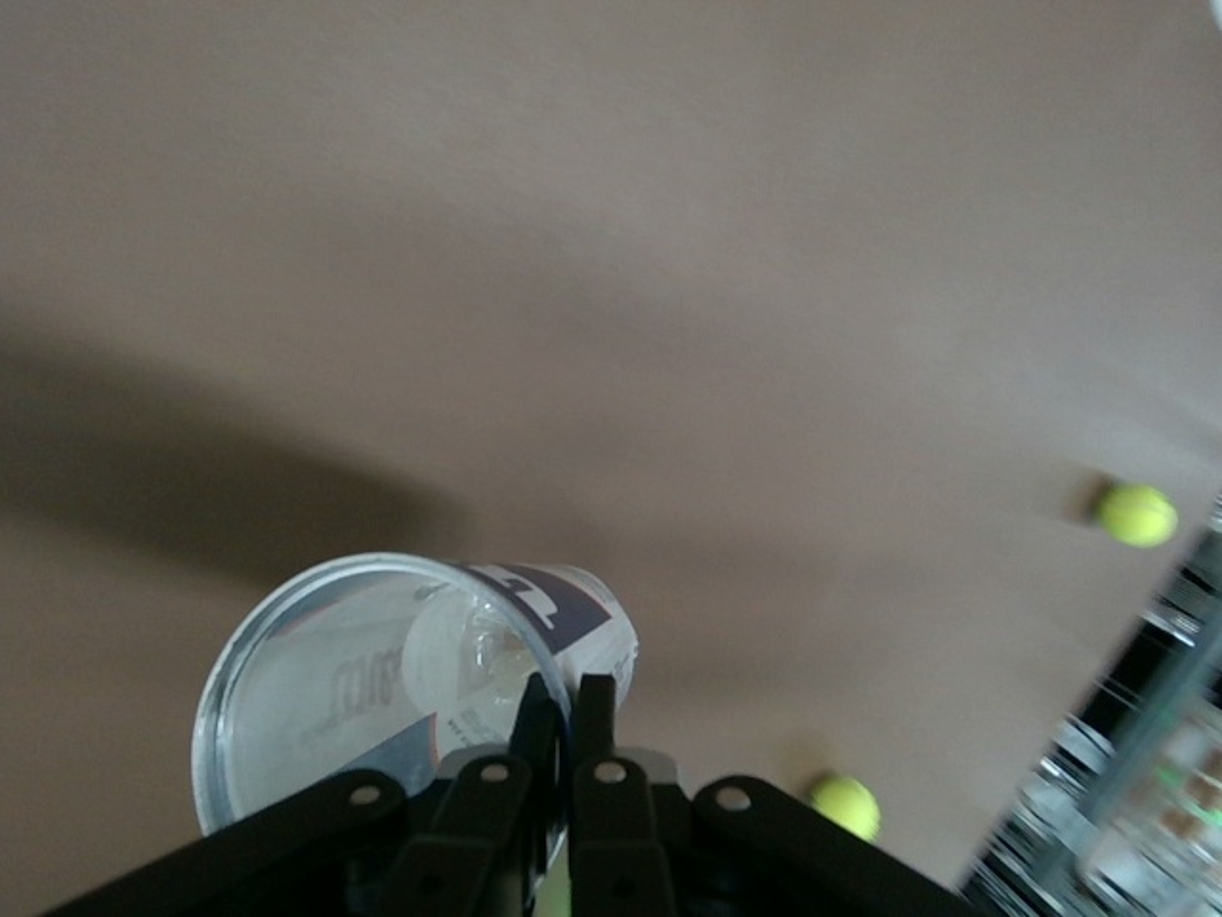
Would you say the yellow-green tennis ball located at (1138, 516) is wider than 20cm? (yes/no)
No
